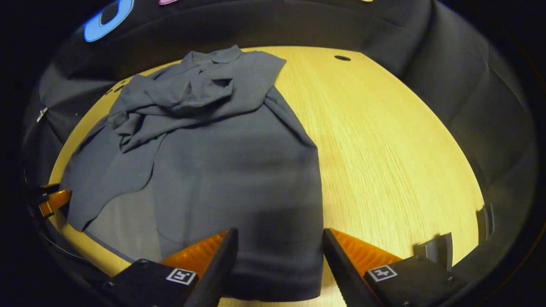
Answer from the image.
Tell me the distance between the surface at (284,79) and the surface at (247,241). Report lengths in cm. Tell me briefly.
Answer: 33.3cm
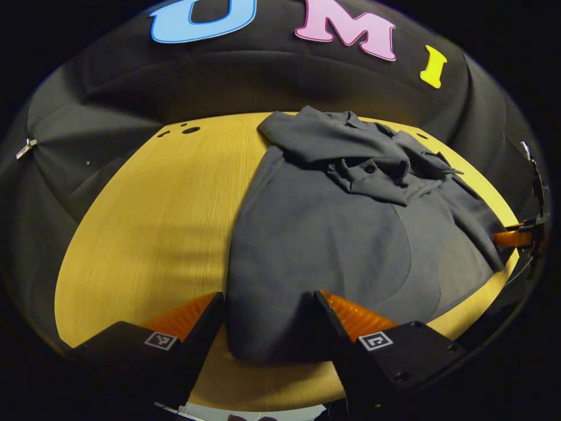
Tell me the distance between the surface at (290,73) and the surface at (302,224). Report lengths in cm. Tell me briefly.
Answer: 52.4cm
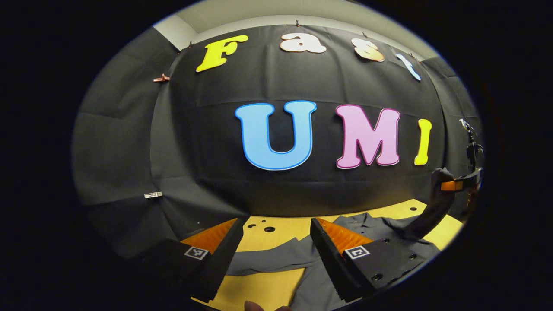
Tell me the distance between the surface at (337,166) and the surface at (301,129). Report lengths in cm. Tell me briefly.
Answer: 23.3cm
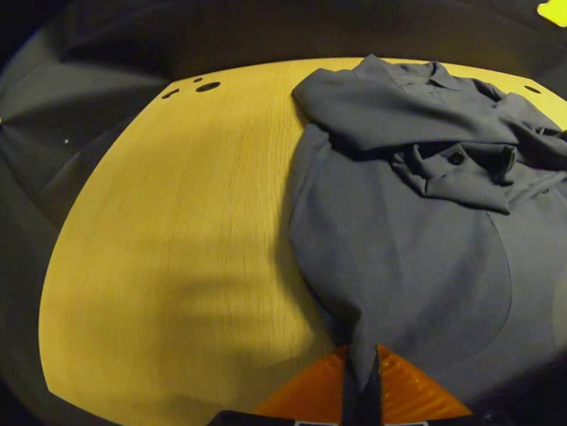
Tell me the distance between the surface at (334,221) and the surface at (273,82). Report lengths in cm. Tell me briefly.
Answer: 40.9cm
